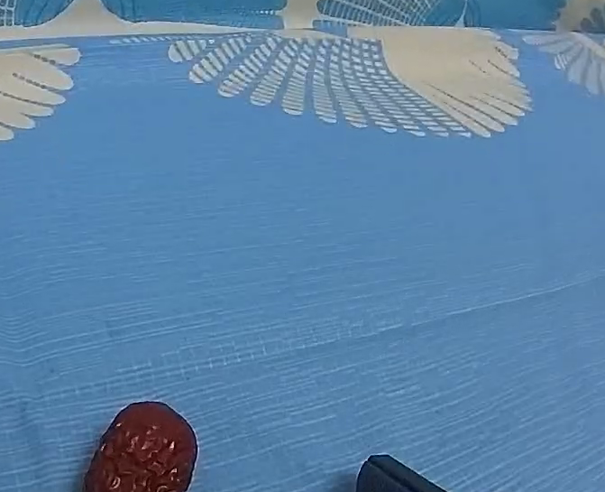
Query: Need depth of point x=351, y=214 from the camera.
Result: 25.1 centimeters
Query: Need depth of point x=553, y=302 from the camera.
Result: 23.2 centimeters
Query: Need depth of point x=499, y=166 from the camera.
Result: 31.2 centimeters
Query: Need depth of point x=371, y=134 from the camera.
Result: 31.1 centimeters
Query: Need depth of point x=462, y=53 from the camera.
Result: 42.9 centimeters
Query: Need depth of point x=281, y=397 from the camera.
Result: 17.0 centimeters
